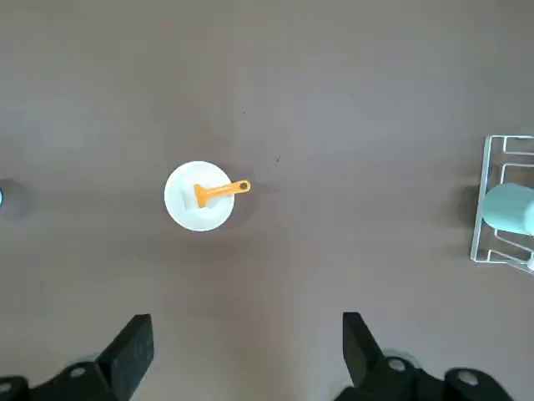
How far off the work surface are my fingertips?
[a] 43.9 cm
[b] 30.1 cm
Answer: a
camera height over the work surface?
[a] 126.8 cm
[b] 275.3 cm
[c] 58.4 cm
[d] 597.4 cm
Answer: c
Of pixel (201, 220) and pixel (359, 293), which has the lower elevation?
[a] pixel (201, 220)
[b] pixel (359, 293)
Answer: b
